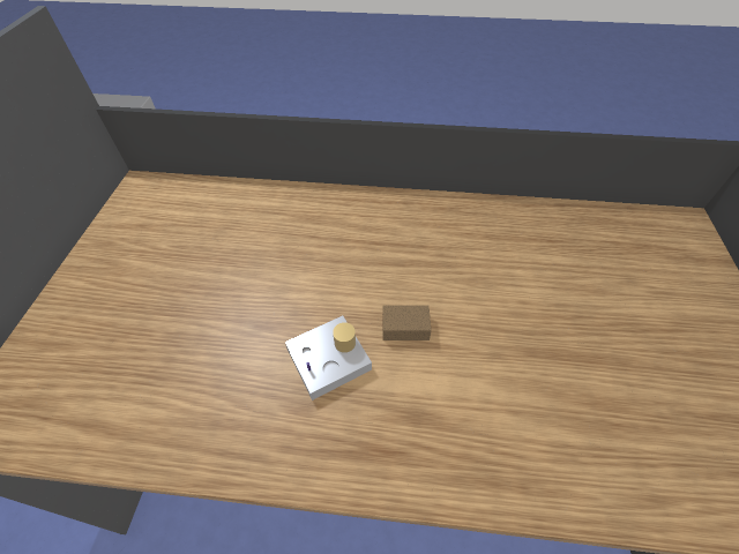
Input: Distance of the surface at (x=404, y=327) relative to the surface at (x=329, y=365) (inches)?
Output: 7
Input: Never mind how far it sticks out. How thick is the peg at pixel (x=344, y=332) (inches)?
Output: 2
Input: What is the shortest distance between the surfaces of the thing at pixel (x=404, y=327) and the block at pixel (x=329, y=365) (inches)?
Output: 2
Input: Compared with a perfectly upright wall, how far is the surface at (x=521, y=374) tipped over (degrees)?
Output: 90
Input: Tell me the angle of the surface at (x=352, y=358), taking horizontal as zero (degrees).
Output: 1
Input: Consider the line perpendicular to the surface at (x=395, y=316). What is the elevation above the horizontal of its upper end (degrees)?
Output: 90
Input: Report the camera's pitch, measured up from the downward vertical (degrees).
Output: 38
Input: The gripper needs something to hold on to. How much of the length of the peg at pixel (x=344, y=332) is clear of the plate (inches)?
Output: 2
